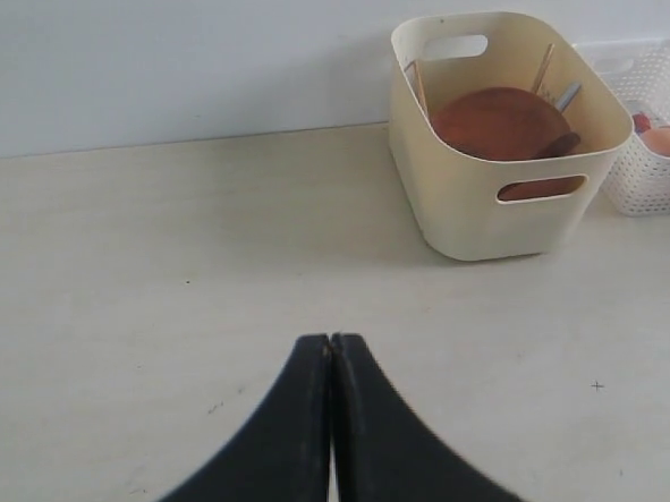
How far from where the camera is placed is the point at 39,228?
0.591m

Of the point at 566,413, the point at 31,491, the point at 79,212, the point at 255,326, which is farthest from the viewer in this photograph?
the point at 79,212

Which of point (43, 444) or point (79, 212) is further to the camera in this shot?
point (79, 212)

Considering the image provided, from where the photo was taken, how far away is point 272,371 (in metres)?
0.484

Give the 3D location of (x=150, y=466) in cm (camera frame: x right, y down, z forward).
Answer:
(-14.0, 16.3, 43.3)

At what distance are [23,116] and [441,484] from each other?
689 millimetres

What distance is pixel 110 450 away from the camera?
1.443 feet

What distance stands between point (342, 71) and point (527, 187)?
27.2cm

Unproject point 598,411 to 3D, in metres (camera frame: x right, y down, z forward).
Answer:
(0.211, 0.129, 0.464)

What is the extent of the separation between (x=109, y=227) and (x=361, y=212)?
0.270m

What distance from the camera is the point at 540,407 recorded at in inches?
18.33

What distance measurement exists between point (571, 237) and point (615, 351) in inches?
5.29

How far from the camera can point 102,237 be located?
58.3cm

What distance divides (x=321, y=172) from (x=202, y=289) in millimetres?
204

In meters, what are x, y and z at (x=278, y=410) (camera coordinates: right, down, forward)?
(-0.009, 0.024, 0.085)

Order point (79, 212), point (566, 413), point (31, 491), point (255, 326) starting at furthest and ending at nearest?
point (79, 212), point (255, 326), point (566, 413), point (31, 491)

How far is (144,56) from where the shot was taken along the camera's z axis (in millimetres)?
592

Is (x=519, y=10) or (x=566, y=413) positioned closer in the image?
(x=566, y=413)

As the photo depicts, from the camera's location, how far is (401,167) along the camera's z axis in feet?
2.034

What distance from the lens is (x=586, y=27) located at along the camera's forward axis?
0.663 m

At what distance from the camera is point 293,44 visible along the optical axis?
0.611 m

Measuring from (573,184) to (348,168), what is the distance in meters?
0.252

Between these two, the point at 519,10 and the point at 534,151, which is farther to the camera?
the point at 519,10
